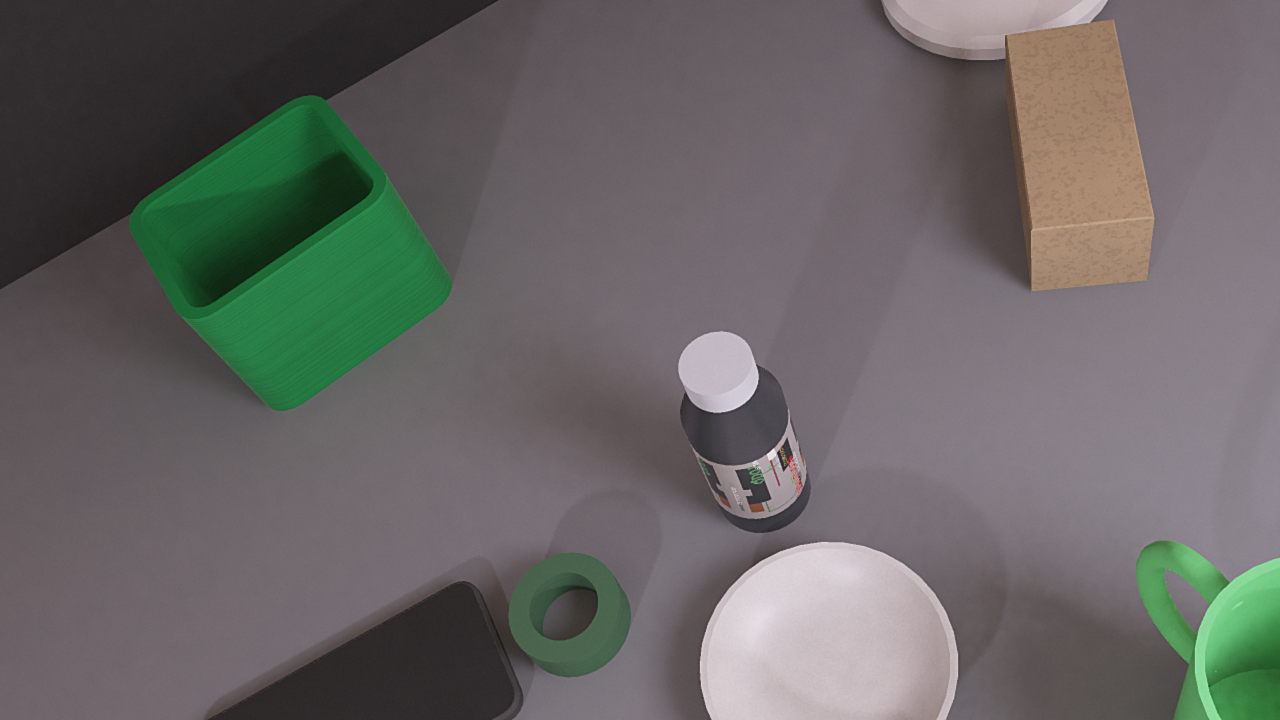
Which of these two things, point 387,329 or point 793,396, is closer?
point 793,396

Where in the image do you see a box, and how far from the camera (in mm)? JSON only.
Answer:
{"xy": [1077, 158], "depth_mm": 578}

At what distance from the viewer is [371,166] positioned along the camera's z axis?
639mm

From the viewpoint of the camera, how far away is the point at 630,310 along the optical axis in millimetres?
658

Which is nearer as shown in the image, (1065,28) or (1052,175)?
(1052,175)

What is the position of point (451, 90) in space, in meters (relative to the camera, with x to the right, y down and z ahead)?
(-0.120, -0.172, 0.793)

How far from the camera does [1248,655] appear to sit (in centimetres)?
46.4

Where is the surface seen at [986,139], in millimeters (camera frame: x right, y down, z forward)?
(183, -117, 659)

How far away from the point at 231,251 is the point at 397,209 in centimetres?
13.5

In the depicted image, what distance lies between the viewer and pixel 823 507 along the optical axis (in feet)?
1.859

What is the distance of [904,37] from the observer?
70.9cm

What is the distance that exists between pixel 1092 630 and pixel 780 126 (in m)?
0.329

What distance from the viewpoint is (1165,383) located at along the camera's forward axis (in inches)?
21.93

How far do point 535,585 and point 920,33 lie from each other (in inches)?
14.71

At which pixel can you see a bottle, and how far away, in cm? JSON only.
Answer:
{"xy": [742, 434], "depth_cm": 50.2}

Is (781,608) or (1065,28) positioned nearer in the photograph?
(781,608)

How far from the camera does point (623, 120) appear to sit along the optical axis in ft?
2.420

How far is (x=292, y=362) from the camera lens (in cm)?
65.8

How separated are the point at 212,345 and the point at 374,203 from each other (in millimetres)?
110
